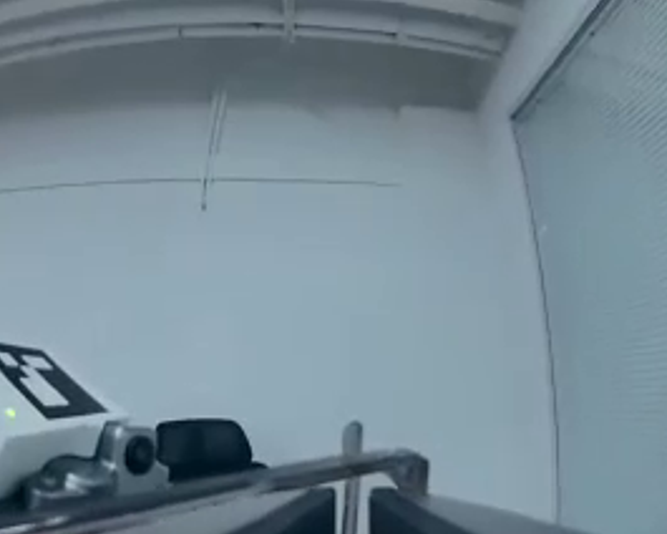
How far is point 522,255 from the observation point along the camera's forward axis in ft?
4.748

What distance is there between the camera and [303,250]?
5.197ft

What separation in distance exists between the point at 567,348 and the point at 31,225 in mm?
2327

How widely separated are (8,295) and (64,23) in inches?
49.62

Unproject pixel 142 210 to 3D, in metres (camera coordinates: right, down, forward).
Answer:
(-0.850, -0.261, 1.599)

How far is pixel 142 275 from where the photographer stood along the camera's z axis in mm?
1508

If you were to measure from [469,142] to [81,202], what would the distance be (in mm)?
1890

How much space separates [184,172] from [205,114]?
340 mm

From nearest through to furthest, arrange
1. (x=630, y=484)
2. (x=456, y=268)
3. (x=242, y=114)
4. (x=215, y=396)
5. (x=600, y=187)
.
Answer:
(x=630, y=484) → (x=600, y=187) → (x=215, y=396) → (x=456, y=268) → (x=242, y=114)

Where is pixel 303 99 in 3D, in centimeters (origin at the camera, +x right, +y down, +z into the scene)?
(-15.4, -84.5, 184.8)

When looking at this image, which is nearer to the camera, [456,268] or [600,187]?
[600,187]

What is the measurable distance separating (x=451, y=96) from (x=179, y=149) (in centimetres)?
141.5

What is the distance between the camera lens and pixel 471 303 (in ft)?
5.067

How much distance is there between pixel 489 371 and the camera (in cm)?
145.2

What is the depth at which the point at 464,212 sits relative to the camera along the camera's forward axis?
168.7 centimetres

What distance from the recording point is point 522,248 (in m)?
1.451

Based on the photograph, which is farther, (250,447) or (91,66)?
(91,66)

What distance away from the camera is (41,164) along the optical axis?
164.4 centimetres

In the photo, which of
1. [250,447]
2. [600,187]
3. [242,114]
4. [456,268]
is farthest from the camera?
[242,114]

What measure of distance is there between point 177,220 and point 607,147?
64.60 inches

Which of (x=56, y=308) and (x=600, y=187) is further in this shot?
(x=56, y=308)

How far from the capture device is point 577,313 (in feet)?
3.703

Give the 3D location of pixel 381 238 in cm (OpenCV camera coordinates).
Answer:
(20.5, -12.6, 162.3)
